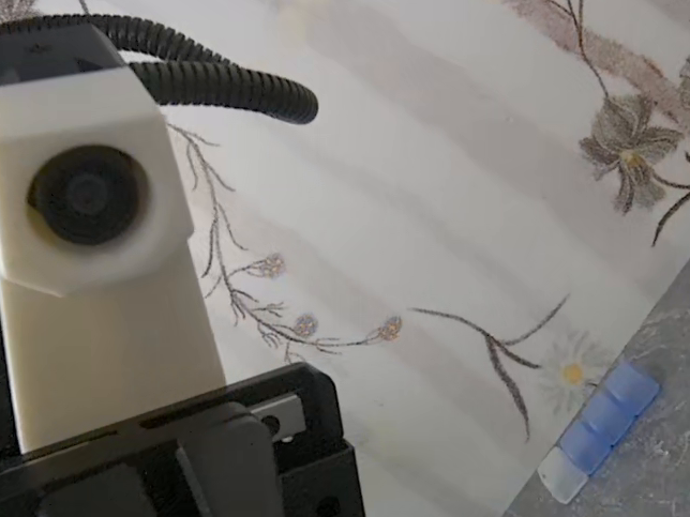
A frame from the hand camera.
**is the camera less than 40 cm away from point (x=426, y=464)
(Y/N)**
N

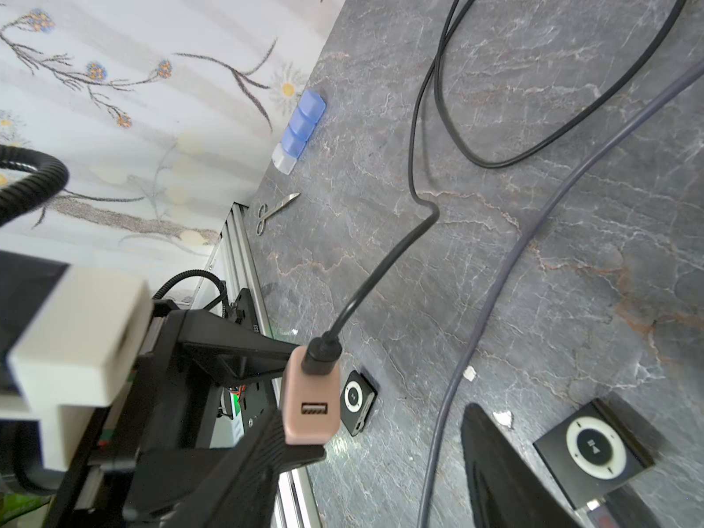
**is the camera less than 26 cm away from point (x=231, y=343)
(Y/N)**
Y

